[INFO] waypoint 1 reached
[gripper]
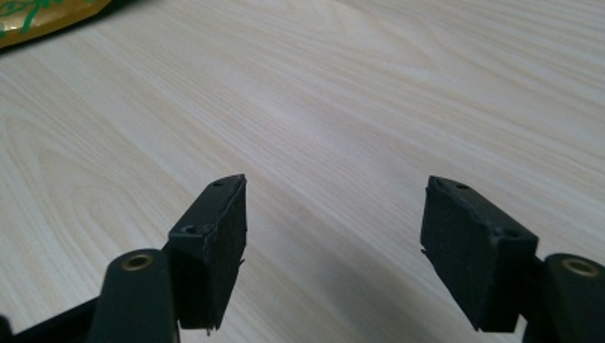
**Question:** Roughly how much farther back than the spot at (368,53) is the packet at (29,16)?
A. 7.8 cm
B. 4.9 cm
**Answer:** B

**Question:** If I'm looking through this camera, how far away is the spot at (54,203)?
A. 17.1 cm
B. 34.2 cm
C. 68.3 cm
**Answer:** A

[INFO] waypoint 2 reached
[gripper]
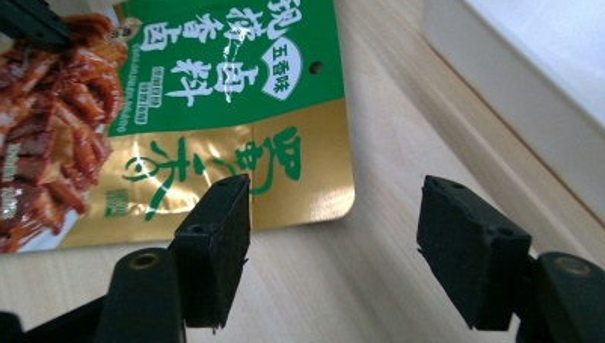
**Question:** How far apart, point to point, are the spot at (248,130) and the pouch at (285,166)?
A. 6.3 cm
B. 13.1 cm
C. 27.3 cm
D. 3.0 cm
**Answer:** D

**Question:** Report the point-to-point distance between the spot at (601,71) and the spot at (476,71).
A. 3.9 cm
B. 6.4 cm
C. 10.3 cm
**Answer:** B

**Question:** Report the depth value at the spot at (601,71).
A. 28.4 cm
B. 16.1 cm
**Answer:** B

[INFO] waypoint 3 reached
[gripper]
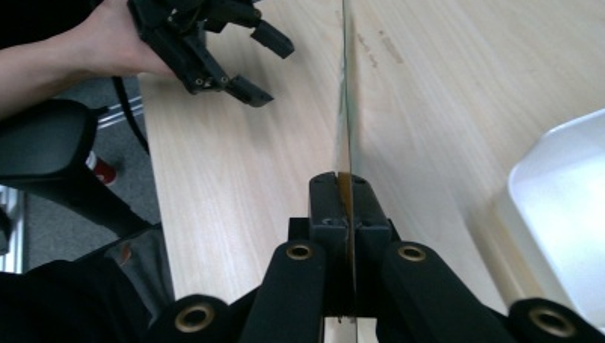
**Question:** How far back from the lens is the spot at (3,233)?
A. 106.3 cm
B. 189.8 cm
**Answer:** A

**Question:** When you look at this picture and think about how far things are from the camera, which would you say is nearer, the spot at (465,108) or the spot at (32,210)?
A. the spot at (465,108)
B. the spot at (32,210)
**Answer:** A

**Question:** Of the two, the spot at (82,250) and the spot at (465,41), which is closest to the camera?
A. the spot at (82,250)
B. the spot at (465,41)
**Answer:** B

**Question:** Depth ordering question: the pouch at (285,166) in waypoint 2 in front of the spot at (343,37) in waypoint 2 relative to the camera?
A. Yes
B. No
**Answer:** A

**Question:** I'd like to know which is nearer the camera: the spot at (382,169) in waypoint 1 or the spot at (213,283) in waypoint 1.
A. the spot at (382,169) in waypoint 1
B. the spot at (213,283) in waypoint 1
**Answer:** B

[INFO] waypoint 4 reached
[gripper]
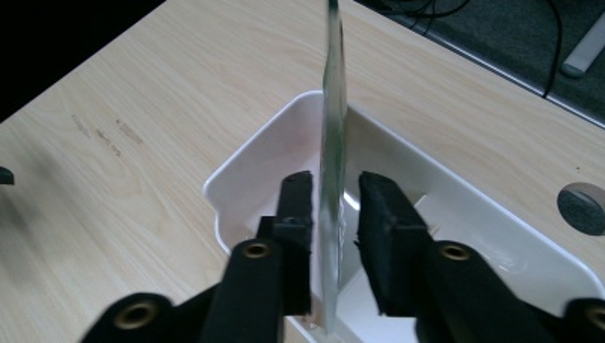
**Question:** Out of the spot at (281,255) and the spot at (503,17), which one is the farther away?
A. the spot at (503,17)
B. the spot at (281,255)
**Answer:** A

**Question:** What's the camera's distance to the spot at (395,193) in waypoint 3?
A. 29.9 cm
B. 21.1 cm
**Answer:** A

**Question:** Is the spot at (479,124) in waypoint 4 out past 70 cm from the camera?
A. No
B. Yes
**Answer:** A

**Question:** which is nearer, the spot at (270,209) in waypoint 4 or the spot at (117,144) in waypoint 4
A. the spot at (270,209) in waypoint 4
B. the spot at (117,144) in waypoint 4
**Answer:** A

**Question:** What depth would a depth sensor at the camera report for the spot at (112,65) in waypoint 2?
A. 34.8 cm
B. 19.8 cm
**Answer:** B

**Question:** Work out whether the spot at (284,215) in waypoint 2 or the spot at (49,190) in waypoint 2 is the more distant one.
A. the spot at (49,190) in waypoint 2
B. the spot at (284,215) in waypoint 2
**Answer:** A

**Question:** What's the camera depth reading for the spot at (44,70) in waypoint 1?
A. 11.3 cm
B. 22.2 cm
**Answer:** B

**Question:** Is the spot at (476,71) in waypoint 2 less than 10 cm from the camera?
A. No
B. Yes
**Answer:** A

